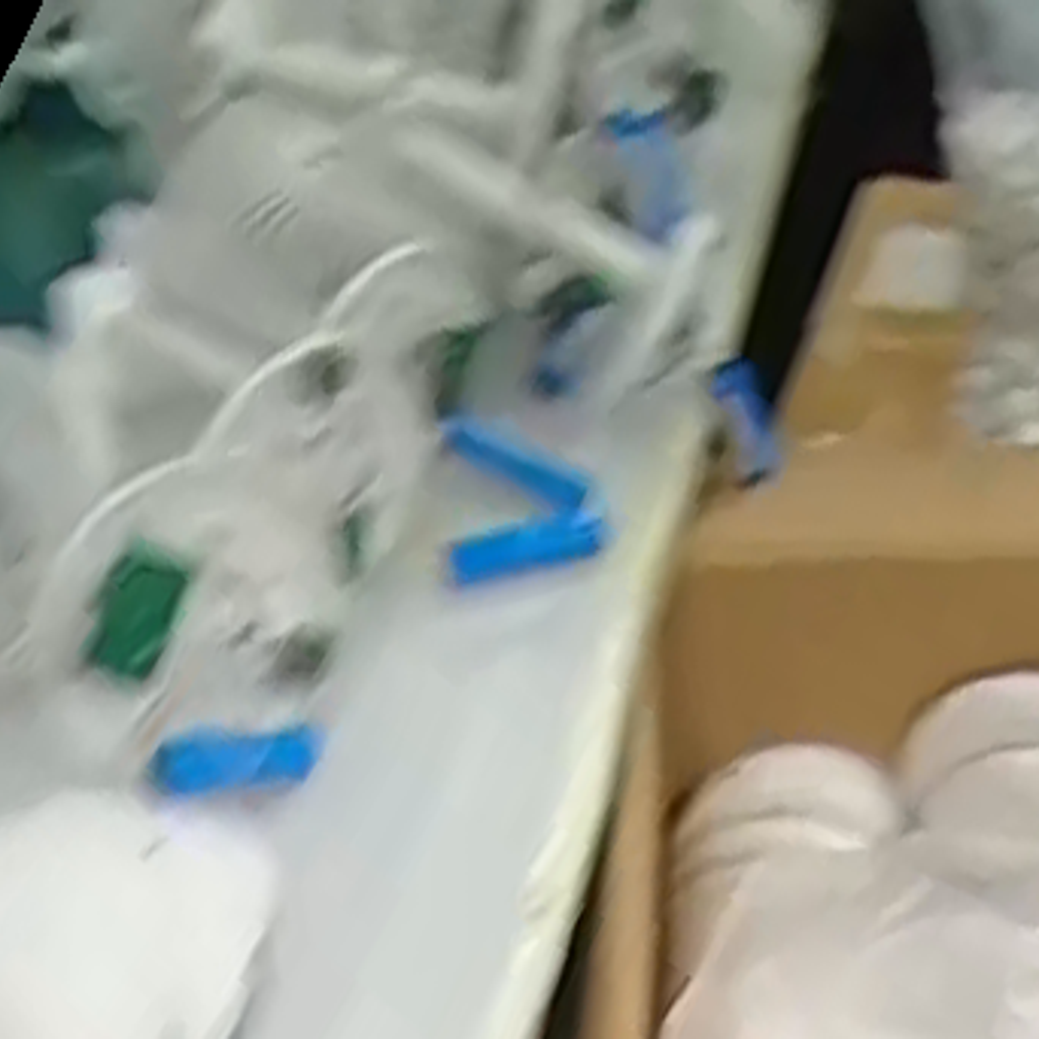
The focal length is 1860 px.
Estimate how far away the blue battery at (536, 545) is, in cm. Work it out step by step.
Edge pixels: (447, 565), (607, 528)
Actual span ~ 6.6 cm
Apparent span = sqrt((607 - 447)**2 + (565 - 528)**2) = 164 px
Distance = focal length * actual span / apparent span = 1860 * 6.6 / 164 = 74.9 cm
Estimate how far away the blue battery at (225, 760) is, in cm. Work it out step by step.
Edge pixels: (148, 766), (320, 751)
Actual span ~ 5.7 cm
Apparent span = sqrt((320 - 148)**2 + (766 - 751)**2) = 173 px
Distance = focal length * actual span / apparent span = 1860 * 5.7 / 173 = 61.3 cm
